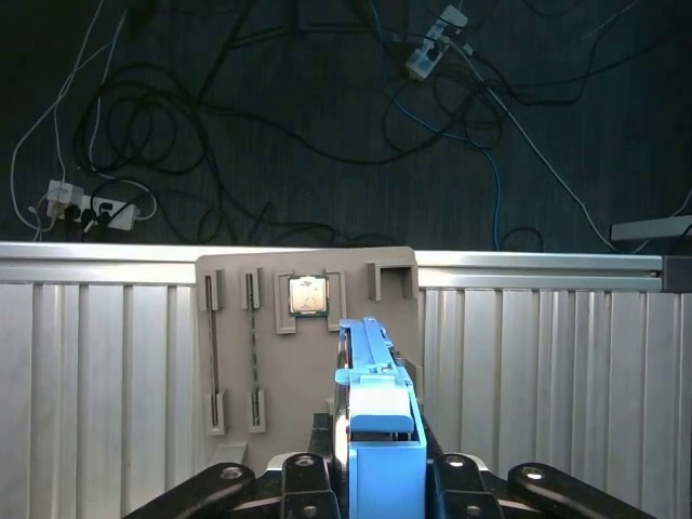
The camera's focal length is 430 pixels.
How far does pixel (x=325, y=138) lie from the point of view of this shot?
119.4 centimeters
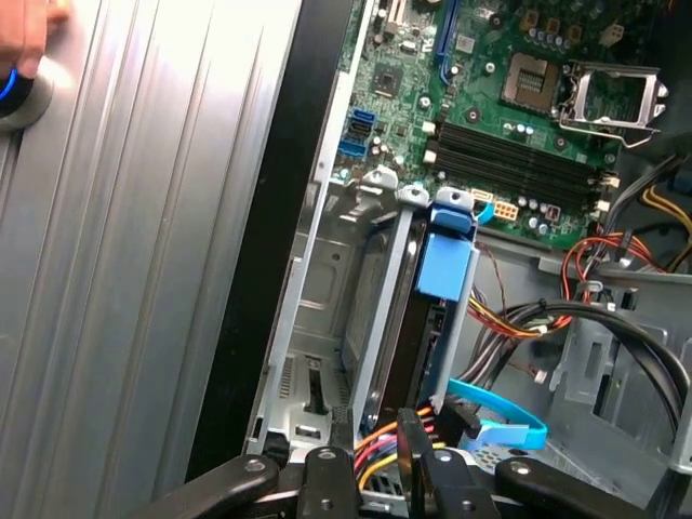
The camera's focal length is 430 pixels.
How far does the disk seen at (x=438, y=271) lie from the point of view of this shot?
19.3 centimeters
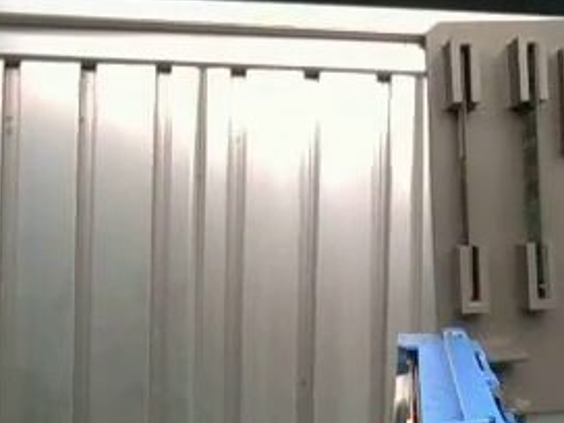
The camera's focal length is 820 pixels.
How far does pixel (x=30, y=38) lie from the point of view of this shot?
46.4 centimeters
